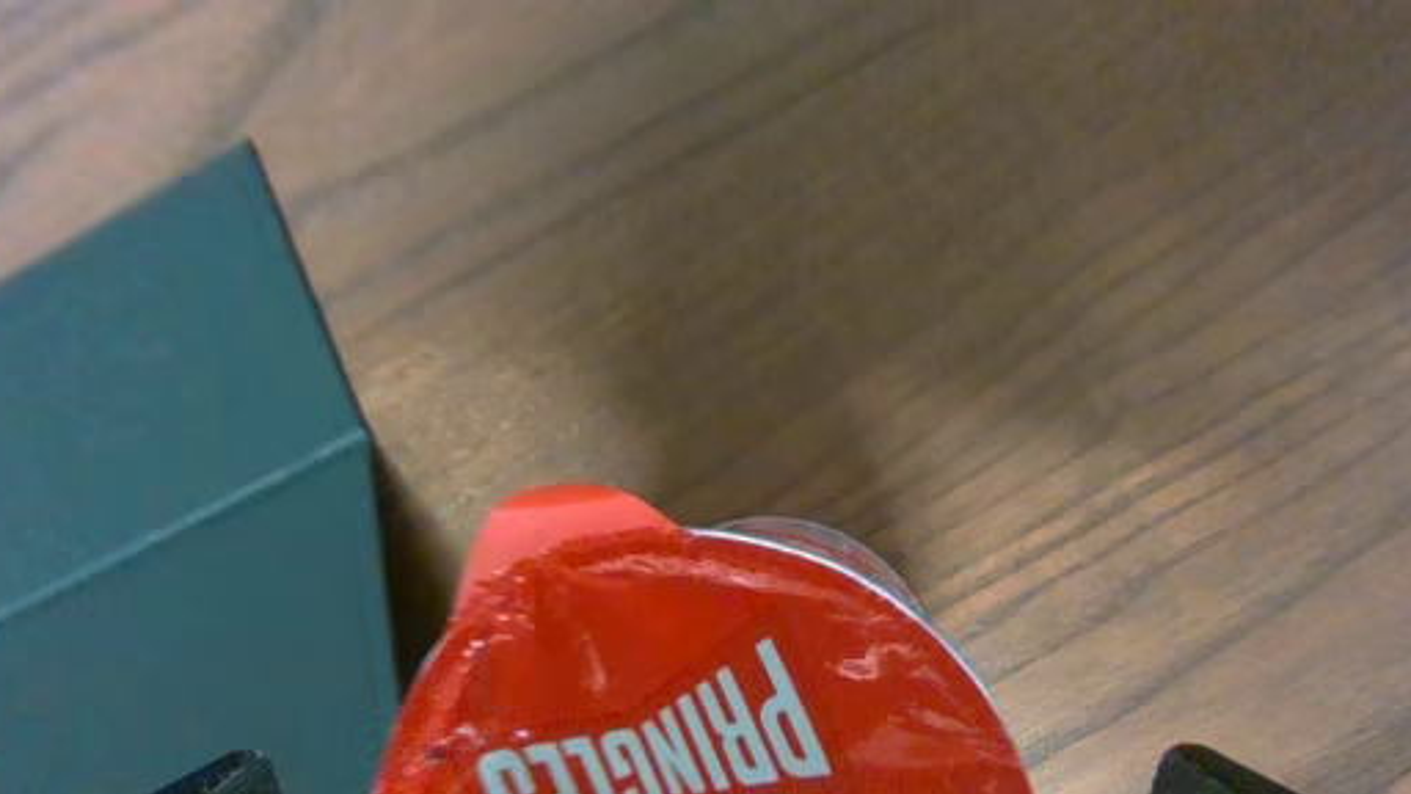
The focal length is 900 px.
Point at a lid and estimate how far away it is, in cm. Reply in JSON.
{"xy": [701, 789], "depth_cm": 9.3}
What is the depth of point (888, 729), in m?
0.090
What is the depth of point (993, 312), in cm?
18.5
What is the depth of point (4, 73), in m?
0.224
